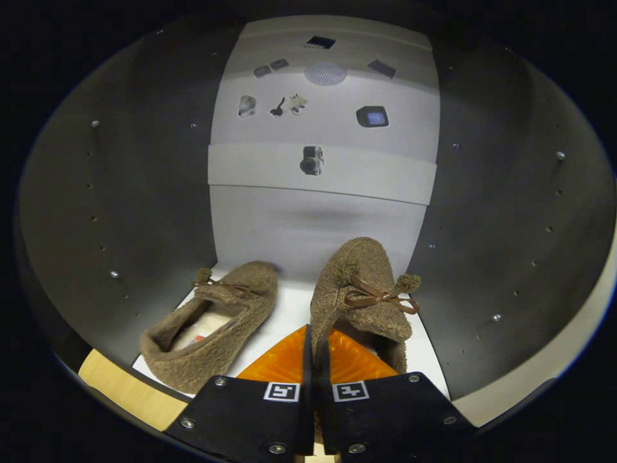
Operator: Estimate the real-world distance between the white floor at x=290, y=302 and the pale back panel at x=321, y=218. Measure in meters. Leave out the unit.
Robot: 0.143
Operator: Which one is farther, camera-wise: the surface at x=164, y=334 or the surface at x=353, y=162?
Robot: surface at x=353, y=162
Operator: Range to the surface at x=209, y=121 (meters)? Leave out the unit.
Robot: 0.255
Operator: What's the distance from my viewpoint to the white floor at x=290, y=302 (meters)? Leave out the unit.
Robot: 0.276
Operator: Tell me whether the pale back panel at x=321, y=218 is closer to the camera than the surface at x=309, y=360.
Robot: Nope
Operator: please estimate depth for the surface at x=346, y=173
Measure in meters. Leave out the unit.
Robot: 0.277
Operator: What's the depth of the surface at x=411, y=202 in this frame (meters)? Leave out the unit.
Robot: 0.280
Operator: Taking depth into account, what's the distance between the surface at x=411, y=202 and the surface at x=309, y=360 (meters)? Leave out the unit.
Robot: 0.273
